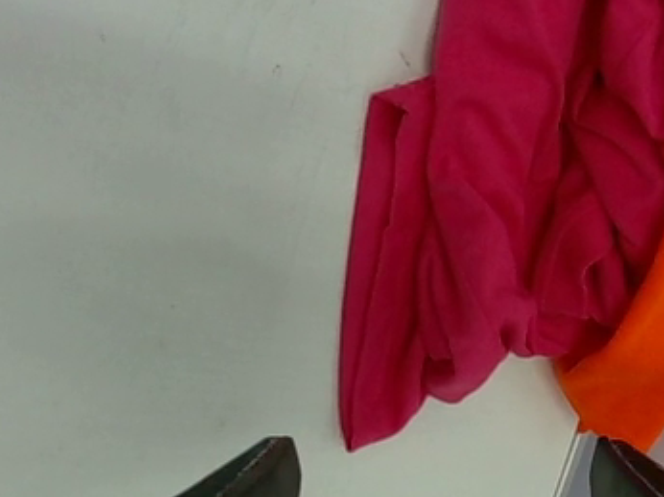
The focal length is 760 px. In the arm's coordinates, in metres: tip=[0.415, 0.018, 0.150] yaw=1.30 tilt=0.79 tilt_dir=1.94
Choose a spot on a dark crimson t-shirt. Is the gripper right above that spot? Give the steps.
Dark crimson t-shirt: at (524, 181)
Where the gripper would land: (170, 277)
Error right in the image ≈ 0.147 m
Error up in the image ≈ 0.015 m
Image right, in the arm's axes = (cos(yaw), sin(yaw)) = (cos(1.30), sin(1.30)) = (0.267, 0.964)
Image up, in the arm's axes = (-sin(yaw), cos(yaw)) = (-0.964, 0.267)
Move = error right × image right + error up × image up = 0.147 × (0.267, 0.964) + 0.015 × (-0.964, 0.267) = (0.025, 0.146) m
New position = tip + move = (0.415, 0.018) + (0.025, 0.146) = (0.440, 0.164) m
Distance to move = √(0.025² + 0.146²) = 0.148 m
Lined up (within 0.02 m)? 0.148 ≥ 0.02, so no
